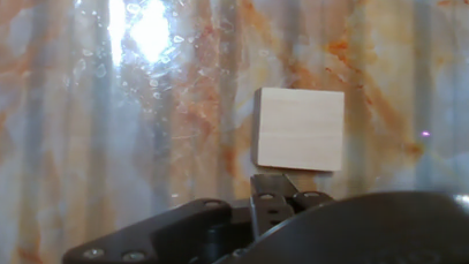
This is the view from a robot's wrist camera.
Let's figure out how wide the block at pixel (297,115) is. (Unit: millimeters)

About 54 millimeters

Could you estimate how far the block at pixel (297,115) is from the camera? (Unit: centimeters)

About 32.0 centimeters

